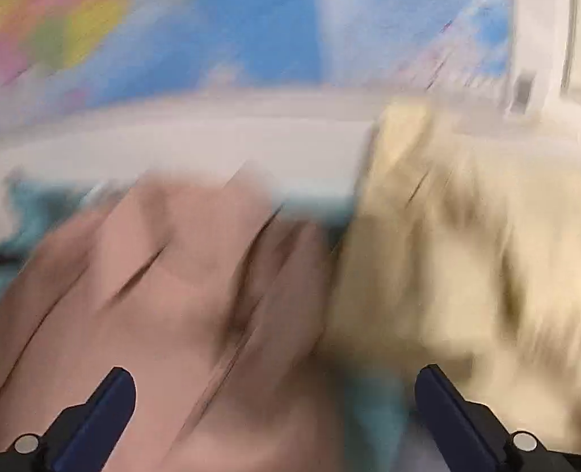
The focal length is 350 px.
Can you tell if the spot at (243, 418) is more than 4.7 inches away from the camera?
yes
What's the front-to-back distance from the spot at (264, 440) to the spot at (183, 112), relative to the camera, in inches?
roughly 4.9 inches
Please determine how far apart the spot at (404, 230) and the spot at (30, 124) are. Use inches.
roughly 20.7 inches
